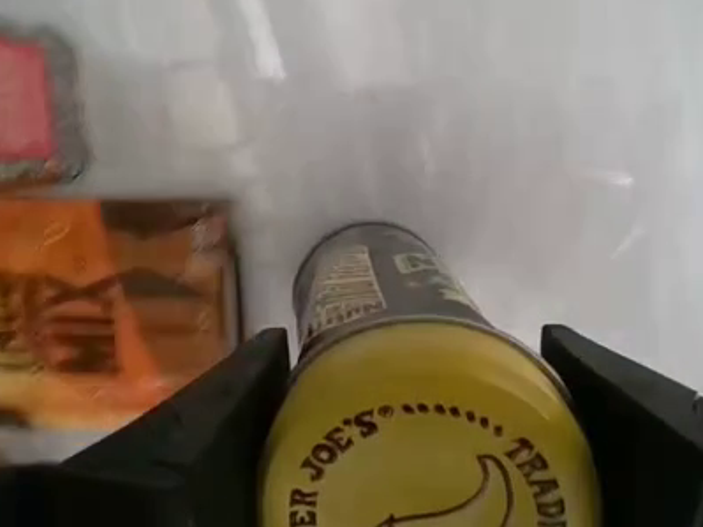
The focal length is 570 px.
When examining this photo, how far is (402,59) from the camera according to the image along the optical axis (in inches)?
6.86

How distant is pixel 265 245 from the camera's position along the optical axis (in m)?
0.187

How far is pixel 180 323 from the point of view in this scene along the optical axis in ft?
0.587

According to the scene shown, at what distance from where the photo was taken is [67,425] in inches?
7.60

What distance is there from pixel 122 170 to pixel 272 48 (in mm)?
61

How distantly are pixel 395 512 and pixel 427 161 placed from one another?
0.391 feet

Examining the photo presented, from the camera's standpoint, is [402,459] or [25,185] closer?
[402,459]

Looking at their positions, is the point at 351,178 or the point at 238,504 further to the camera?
the point at 351,178

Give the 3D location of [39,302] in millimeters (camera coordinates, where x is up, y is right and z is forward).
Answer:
(-12, -97, 180)

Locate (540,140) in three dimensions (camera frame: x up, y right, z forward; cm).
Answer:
(3.9, 5.9, 17.9)

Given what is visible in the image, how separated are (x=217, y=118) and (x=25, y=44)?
5.4 cm

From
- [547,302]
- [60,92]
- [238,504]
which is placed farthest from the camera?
[547,302]

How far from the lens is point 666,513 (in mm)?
67

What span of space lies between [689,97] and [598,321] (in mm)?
77

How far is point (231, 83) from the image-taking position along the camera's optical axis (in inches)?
6.95

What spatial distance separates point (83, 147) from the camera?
7.02 inches

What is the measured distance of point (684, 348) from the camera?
0.632ft

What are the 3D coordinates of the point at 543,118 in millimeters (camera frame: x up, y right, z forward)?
(45, 60, 177)

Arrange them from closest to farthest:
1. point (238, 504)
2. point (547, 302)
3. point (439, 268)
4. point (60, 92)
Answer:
point (238, 504)
point (439, 268)
point (60, 92)
point (547, 302)

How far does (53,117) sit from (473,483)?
146mm

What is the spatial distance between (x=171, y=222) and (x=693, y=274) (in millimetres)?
169

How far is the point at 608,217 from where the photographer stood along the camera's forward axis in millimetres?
183
